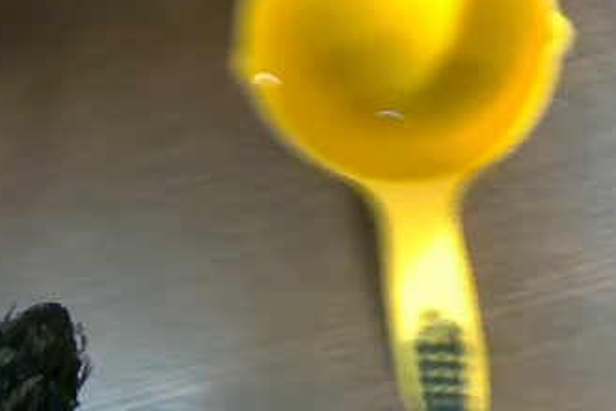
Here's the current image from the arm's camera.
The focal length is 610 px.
Q1. In the end effector's frame, what is the left/right and up/down move toward the yellow scoop at (404,30)? (Unit: mm)
A1. right 9 mm, then up 28 mm

Q2. how far away is the yellow scoop at (404,30) from the camera in this shot
(Unit: mm)
A2. 153 mm

